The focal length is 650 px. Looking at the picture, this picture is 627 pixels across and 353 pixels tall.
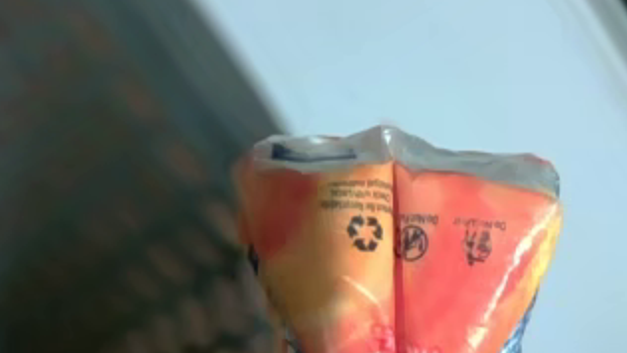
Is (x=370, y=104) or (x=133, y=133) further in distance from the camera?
(x=370, y=104)

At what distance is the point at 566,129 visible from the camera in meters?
0.50

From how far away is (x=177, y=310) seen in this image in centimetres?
32.3

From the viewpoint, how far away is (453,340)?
0.08 m

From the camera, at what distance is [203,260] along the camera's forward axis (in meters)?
0.31

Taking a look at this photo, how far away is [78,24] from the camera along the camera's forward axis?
0.30 metres

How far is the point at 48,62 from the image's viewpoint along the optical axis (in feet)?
1.03

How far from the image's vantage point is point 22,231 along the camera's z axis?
1.210 ft

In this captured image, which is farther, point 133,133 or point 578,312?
point 578,312

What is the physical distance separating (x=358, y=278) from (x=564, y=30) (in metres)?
0.46

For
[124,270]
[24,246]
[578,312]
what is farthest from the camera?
[578,312]

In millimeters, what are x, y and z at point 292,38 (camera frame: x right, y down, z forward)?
(-17, -124, 591)

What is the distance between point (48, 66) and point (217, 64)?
0.09 metres

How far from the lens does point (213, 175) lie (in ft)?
0.99

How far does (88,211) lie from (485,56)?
1.069 feet

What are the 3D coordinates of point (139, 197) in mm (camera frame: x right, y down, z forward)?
(-83, 10, 324)

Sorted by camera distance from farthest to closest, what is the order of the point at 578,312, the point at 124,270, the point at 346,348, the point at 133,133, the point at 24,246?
1. the point at 578,312
2. the point at 24,246
3. the point at 124,270
4. the point at 133,133
5. the point at 346,348

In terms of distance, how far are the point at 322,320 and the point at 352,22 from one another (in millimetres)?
501

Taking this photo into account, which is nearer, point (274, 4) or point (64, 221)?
point (64, 221)

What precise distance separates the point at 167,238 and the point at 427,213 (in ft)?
0.83

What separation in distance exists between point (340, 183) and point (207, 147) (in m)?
0.22

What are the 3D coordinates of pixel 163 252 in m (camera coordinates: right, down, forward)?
(-0.072, 0.038, 0.325)

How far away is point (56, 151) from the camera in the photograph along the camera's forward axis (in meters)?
0.34
